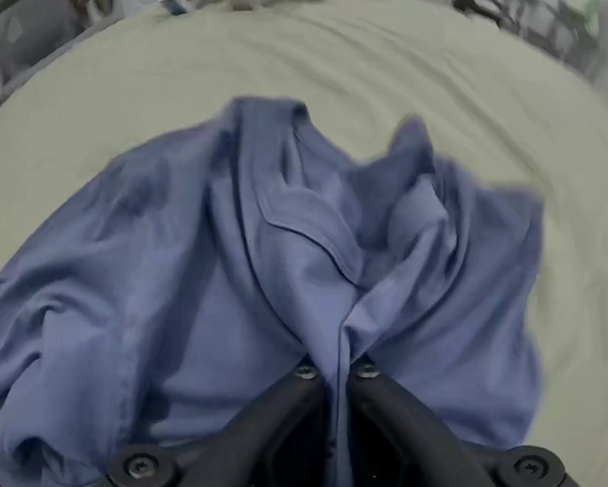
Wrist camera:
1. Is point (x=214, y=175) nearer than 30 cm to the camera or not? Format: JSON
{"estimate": true}
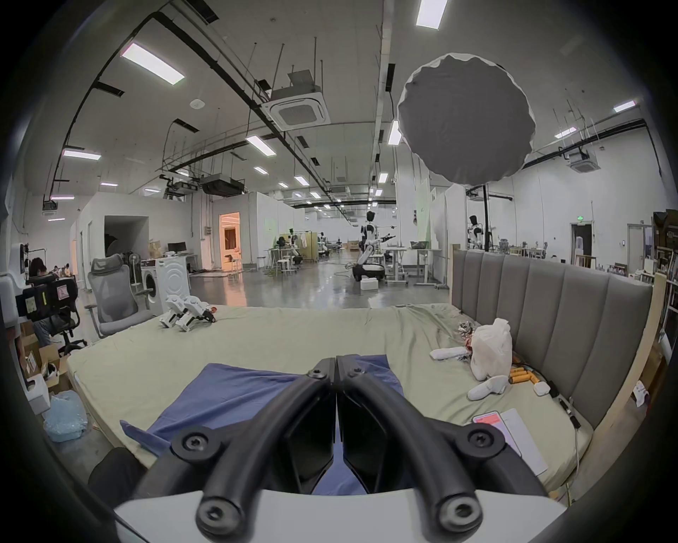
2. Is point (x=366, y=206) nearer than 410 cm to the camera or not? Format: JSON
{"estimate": false}
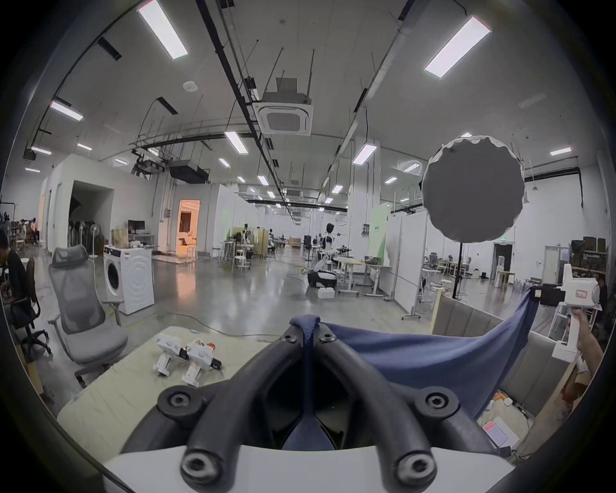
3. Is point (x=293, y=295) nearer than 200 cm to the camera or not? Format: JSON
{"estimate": false}
